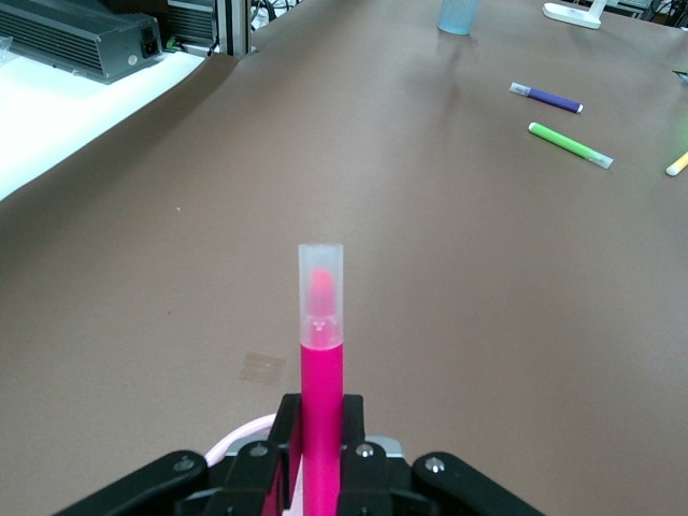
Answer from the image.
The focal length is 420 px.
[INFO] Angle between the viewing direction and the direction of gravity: 46 deg
